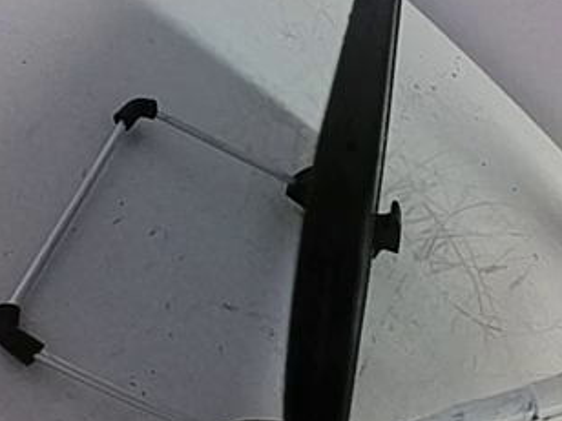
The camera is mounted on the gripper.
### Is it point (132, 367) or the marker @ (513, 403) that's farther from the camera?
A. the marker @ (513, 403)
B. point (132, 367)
B

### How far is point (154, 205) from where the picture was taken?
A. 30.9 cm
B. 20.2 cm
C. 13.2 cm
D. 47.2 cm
A

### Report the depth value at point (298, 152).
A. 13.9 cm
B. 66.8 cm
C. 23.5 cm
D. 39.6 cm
D

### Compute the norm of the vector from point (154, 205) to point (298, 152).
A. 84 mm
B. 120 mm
B

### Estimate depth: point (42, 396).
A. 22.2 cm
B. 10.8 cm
A

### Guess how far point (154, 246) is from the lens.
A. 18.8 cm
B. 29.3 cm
B

